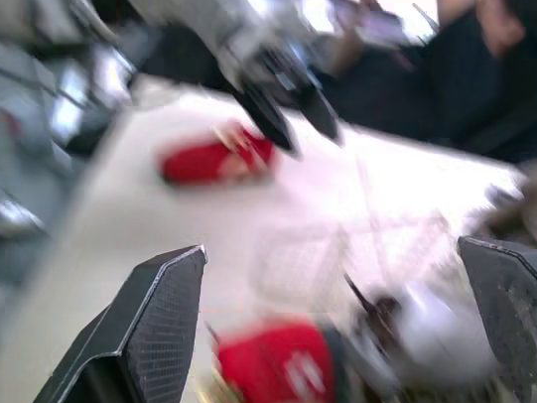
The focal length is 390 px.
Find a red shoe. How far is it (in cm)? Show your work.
Pixel: (237, 156)
Opposite edges: (215, 138), (221, 181)
Size in the image = sqrt((221 - 215)**2 + (181 - 138)**2) = 43 px
Real size ~ 6.1 cm
Depth = focal length * real size / size in the image = 390 * 6.1 / 43 = 55.3 cm
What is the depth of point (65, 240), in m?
0.419
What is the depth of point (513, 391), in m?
0.077
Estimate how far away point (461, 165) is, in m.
0.772
